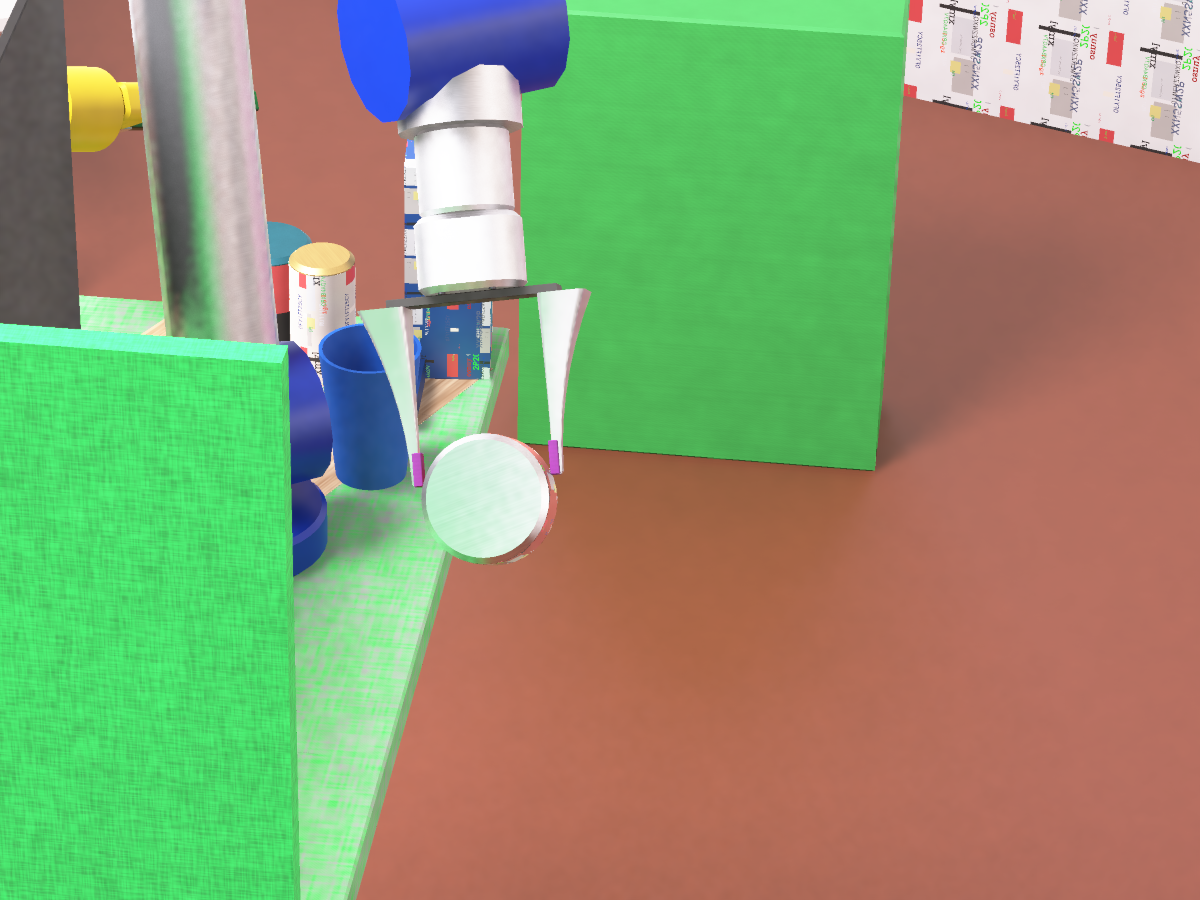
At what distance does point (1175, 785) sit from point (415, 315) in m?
1.48

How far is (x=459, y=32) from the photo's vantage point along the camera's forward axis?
247.4 cm

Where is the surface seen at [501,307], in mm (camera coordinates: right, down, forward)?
(-134, -193, 5219)

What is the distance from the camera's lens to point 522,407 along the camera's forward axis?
4878 millimetres

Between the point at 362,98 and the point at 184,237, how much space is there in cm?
31.2

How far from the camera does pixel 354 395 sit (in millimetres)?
2974

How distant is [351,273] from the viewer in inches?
121.06

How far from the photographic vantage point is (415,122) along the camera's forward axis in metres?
2.50

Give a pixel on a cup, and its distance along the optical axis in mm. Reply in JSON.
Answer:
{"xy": [363, 410], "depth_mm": 2981}

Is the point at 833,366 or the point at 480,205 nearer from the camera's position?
the point at 480,205

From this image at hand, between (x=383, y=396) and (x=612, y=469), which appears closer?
(x=383, y=396)

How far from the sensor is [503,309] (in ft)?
17.11

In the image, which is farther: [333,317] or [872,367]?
[872,367]

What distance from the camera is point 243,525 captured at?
2162 mm

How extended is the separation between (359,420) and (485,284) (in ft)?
1.69

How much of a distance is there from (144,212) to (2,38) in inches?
113.10

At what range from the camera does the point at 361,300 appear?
5.23 m

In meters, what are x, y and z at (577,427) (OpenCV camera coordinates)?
(-0.029, -0.029, 4.884)
